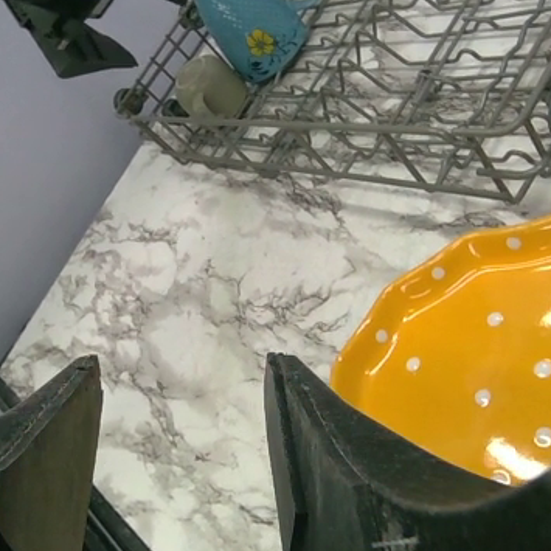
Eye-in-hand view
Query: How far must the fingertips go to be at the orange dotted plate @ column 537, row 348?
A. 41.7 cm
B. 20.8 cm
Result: B
